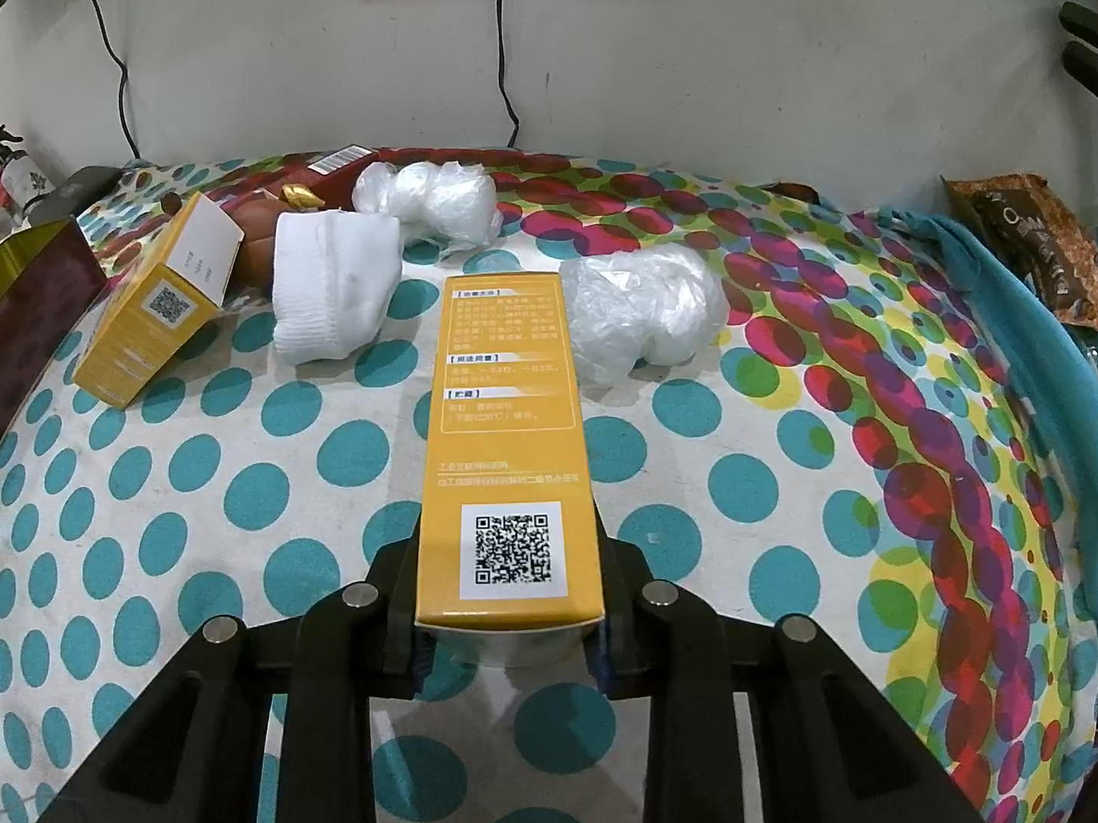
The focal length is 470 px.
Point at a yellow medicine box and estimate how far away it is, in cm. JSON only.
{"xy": [510, 579], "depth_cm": 7.2}
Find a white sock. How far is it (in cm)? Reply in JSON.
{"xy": [337, 278], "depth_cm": 14.7}
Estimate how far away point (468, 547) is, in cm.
7.6
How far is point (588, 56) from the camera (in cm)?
22.9
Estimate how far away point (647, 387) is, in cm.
15.8
